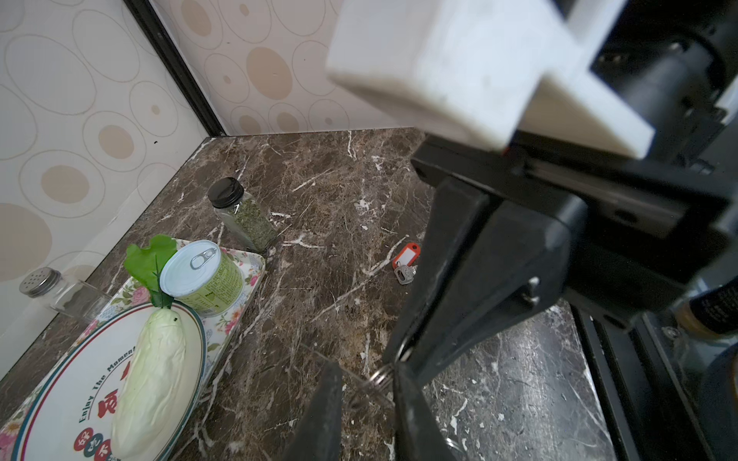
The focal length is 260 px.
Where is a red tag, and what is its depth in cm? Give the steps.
Position in the image: (407, 252)
Opposite edges: (396, 268), (418, 244)
Size in pixels = √((418 − 396)² + (268 − 244)²) = 33 px
Actual size ≈ 4.7 cm
Depth = focal length × actual size ÷ size in pixels = 260 × 4.7 ÷ 33 = 37.0 cm
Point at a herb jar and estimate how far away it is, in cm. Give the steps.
Position in the image: (243, 216)
Opposite edges: (215, 181), (269, 247)
Size in pixels = √((269 − 215)² + (247 − 181)²) = 85 px
Actual size ≈ 11.7 cm
Depth = focal length × actual size ÷ size in pixels = 260 × 11.7 ÷ 85 = 35.8 cm
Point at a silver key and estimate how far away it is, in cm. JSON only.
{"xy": [404, 275], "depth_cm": 33.6}
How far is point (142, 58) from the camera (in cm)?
52.9
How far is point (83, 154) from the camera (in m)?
0.447
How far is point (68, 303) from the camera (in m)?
0.331
